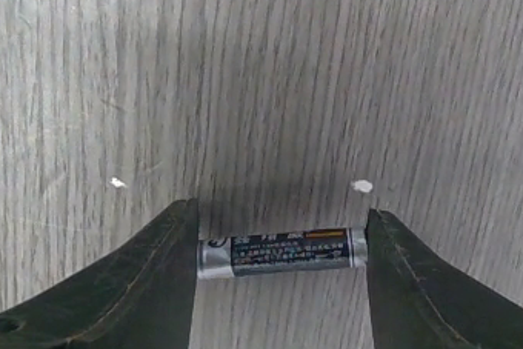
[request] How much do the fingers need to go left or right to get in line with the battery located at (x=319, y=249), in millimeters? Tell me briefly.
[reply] Looks like 9 millimetres to the right.
